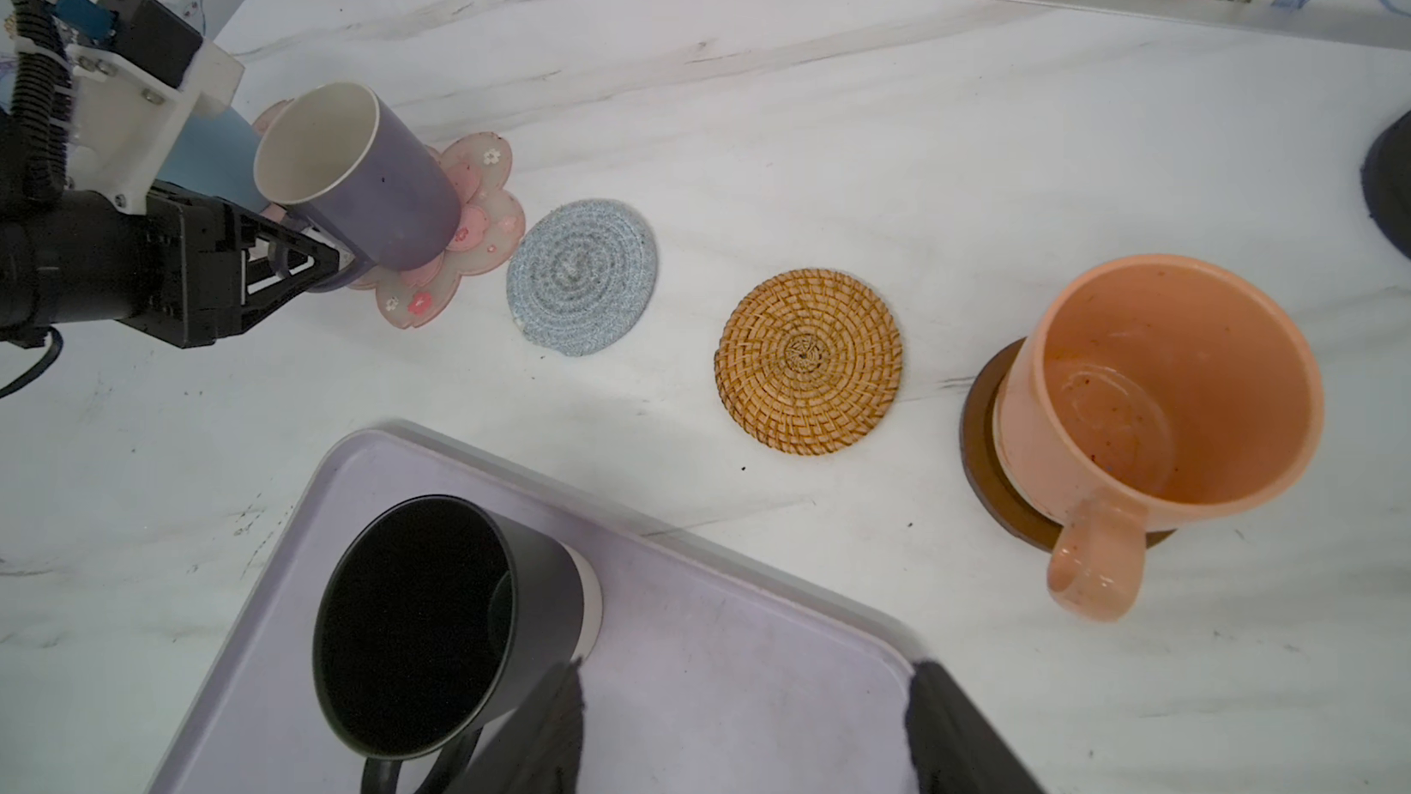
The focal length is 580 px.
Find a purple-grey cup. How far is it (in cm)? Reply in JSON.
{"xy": [329, 157], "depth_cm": 39.3}
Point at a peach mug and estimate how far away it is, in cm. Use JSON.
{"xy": [1159, 401], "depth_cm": 27.2}
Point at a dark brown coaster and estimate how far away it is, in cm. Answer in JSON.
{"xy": [1016, 515], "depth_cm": 28.1}
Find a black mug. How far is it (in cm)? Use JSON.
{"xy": [461, 601], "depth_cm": 29.3}
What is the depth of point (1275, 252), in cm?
30.9
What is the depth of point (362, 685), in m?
0.232
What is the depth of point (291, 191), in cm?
37.1
